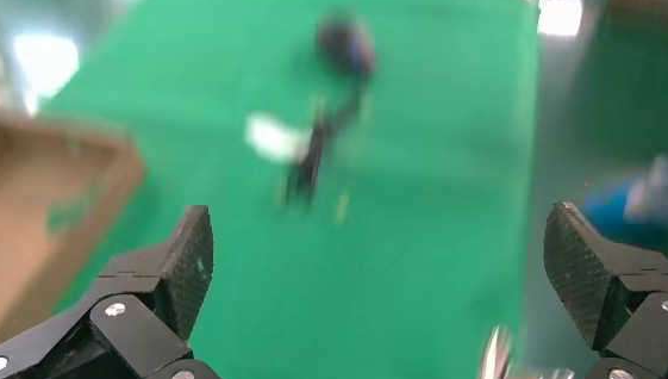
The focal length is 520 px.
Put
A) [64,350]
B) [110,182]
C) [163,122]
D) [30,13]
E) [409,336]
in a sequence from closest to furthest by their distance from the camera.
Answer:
[64,350] < [409,336] < [110,182] < [163,122] < [30,13]

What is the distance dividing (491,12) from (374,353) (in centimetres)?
52.0

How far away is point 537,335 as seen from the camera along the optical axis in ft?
4.148

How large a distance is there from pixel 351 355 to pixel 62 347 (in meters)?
0.347

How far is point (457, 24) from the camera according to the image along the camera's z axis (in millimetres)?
707

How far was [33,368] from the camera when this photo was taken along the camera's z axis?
0.095 metres

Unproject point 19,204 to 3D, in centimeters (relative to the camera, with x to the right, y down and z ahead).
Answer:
(-32.8, 1.6, 54.7)

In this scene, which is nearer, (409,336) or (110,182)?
(409,336)

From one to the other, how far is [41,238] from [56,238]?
16mm

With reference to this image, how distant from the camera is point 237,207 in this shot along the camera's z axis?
0.530 meters

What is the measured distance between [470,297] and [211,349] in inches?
8.93

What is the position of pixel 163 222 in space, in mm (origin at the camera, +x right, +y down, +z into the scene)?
(-170, 33, 523)

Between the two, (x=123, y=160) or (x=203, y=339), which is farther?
(x=123, y=160)

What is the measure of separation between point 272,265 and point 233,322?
0.207ft

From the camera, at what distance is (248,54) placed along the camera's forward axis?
0.692 meters

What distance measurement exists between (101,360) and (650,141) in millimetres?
1888

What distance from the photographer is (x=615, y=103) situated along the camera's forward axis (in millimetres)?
1758

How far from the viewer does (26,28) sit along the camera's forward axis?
2.278m

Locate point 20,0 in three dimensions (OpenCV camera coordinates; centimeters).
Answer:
(-145.2, -87.6, 242.9)

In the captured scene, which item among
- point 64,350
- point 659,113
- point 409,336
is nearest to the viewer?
point 64,350

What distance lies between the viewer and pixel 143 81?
667 mm

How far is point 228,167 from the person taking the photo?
566mm
